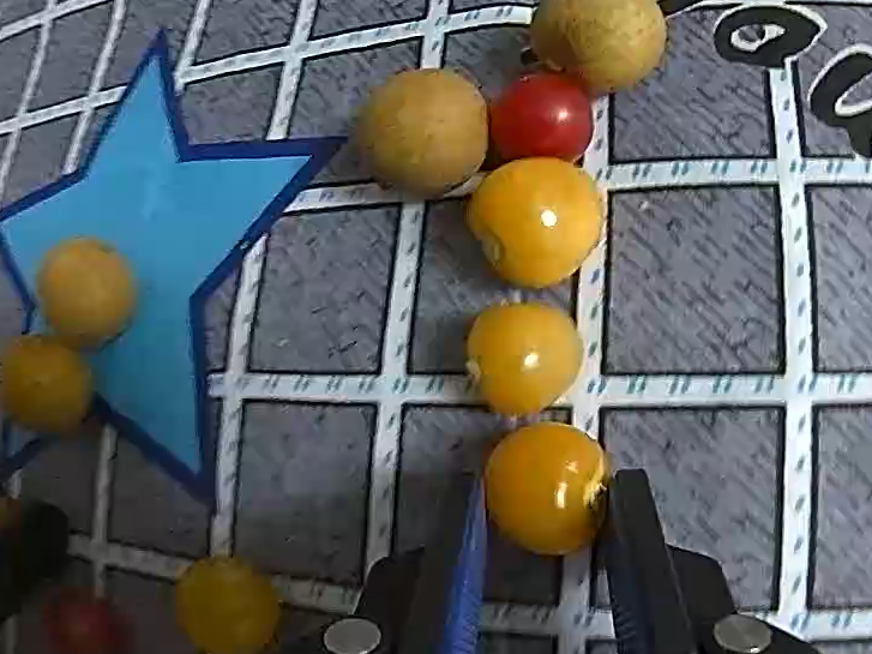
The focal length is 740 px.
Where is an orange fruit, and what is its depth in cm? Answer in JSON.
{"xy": [546, 487], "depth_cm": 11.2}
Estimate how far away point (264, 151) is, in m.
0.167
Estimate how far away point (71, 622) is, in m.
0.133
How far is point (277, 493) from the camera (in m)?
0.143
